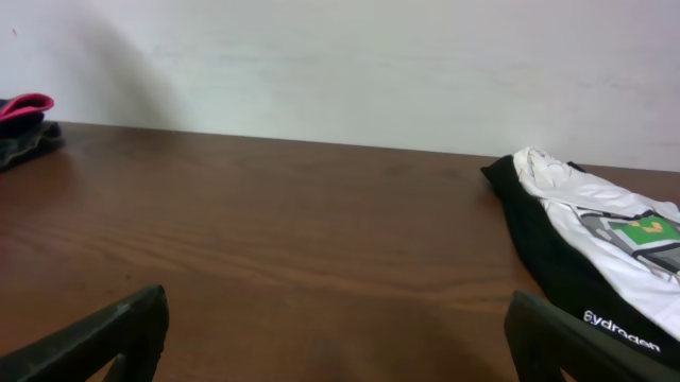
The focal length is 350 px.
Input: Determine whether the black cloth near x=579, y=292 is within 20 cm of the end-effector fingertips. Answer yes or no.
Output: No.
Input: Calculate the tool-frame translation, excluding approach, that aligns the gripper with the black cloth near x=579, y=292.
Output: Right 21.6 cm / down 13.9 cm.
